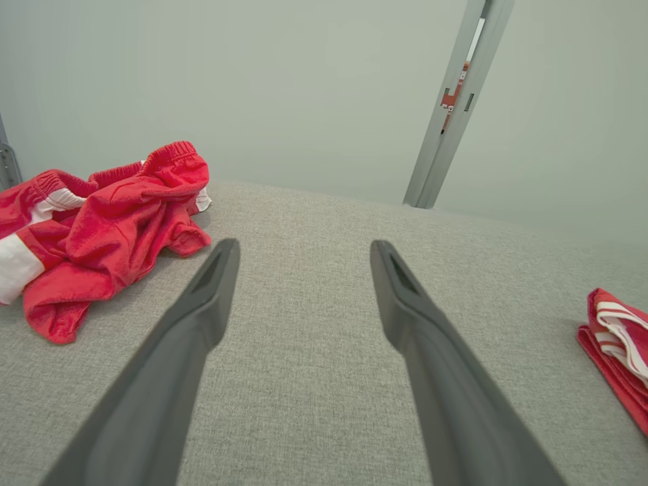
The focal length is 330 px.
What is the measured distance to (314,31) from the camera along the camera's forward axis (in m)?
0.60

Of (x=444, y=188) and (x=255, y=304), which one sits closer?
(x=255, y=304)

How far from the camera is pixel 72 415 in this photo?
17.0 cm

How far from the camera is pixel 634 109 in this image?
68.1 centimetres

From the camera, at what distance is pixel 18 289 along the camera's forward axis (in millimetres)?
200

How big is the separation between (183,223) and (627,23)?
2.768 ft

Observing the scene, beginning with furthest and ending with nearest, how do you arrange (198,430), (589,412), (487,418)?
(589,412) > (198,430) > (487,418)

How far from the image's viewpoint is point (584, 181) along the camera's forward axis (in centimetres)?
76.8

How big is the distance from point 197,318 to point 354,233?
30.6 cm

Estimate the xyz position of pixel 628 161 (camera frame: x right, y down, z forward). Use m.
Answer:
(0.662, -0.178, 0.742)

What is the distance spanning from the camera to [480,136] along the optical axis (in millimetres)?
715

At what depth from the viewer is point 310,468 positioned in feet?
0.58

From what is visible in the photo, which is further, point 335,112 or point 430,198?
point 430,198

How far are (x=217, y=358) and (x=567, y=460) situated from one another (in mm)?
224

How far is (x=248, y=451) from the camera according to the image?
17.6cm

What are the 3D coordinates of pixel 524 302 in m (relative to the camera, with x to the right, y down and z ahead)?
(0.185, 0.055, 0.320)

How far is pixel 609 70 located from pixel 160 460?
2.965ft
